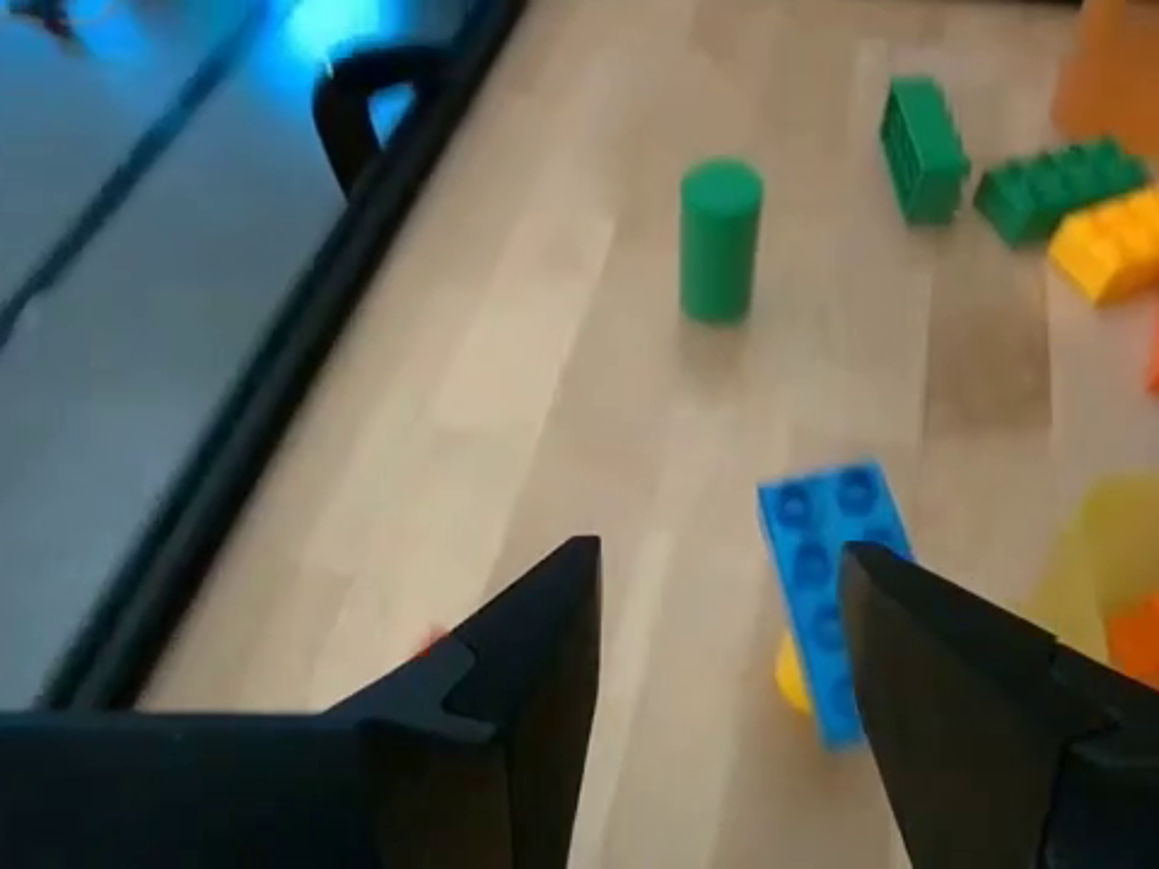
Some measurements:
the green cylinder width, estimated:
0.028 m
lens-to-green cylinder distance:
0.289 m
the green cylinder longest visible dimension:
0.067 m
